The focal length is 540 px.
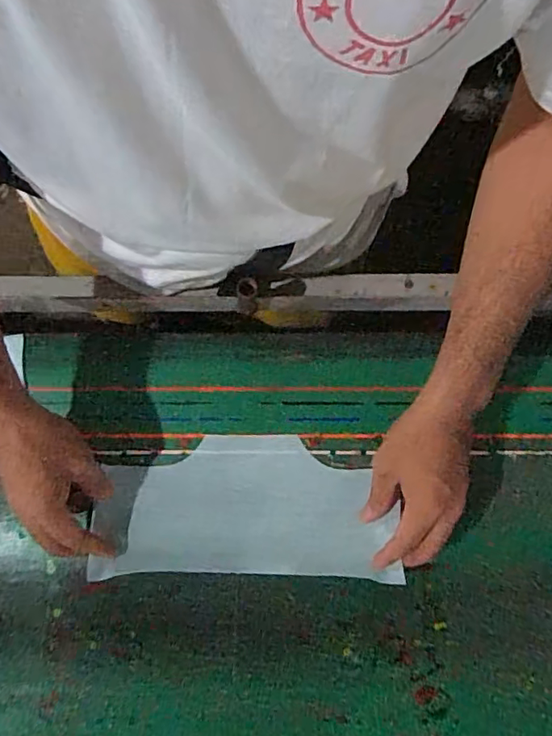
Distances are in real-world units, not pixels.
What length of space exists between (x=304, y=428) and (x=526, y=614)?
271 mm

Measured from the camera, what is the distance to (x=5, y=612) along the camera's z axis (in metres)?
0.508

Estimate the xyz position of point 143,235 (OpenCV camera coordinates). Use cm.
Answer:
(-10.2, -10.2, 41.4)

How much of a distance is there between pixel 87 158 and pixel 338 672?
18.71 inches

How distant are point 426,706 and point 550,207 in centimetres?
44.1

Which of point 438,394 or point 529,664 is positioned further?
point 529,664

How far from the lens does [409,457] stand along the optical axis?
1.488 feet

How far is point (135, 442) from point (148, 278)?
0.163 meters

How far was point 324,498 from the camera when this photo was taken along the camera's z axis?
52.0 cm

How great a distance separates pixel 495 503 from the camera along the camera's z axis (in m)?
0.526

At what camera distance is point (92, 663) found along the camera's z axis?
0.499 meters

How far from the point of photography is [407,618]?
0.507m

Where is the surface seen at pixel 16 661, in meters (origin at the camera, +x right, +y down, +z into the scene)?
(-0.240, 0.272, 0.498)

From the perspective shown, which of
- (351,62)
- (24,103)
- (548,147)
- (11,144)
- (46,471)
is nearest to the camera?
(351,62)

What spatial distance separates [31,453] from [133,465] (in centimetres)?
11.2

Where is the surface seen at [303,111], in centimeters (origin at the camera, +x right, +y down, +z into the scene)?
(1.5, -14.1, 29.5)

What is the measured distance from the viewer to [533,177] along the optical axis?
1.270 ft

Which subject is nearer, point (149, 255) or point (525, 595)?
point (149, 255)

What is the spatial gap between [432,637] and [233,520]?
21.6 centimetres

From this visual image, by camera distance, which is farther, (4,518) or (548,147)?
(4,518)

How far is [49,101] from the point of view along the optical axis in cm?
27.4

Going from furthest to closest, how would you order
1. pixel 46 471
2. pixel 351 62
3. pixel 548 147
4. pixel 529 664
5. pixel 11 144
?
pixel 529 664
pixel 46 471
pixel 548 147
pixel 11 144
pixel 351 62

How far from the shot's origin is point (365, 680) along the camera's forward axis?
1.622 feet
